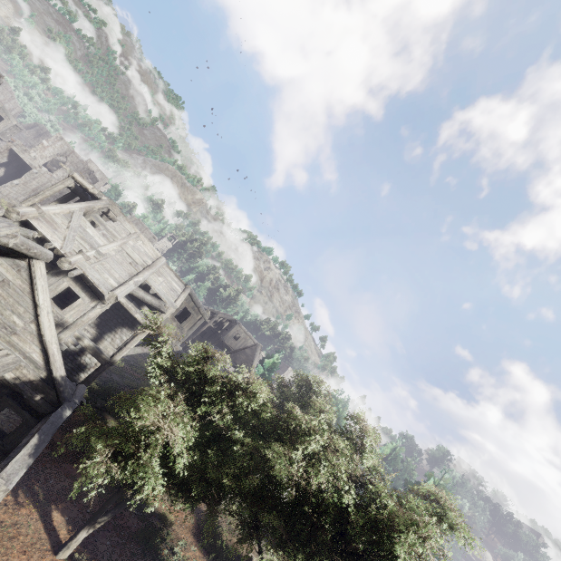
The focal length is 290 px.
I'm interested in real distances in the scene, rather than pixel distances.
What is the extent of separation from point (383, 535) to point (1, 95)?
97.1 metres

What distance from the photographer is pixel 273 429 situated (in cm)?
1112

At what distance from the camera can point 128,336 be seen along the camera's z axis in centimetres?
1805

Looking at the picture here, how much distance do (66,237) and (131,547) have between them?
1246cm

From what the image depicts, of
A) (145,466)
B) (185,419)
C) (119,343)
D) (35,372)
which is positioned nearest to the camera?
(145,466)

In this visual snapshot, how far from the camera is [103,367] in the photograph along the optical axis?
1553 centimetres

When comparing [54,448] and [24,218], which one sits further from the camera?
[54,448]

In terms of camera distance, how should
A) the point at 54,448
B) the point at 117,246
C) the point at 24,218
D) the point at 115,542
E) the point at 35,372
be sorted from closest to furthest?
the point at 35,372 < the point at 115,542 < the point at 24,218 < the point at 54,448 < the point at 117,246

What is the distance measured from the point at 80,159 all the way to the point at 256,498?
49902 millimetres

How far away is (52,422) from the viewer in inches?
328

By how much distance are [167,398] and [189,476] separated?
2551 millimetres

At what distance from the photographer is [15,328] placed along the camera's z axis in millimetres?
9424

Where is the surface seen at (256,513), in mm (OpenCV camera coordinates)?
(-776, 7565, 9305)

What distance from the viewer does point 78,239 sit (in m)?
13.5

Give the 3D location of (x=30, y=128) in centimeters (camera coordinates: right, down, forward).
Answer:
(-6252, -3786, 7308)

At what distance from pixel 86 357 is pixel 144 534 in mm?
9957

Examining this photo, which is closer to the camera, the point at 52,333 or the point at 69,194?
the point at 52,333

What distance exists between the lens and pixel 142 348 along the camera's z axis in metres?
18.4

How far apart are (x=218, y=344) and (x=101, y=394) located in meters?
21.5

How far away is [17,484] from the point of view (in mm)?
10089

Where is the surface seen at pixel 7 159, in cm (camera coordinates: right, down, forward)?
(-3429, -1506, 3672)

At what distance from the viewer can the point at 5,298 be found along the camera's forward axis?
936 centimetres

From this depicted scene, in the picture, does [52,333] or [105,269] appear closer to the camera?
[52,333]
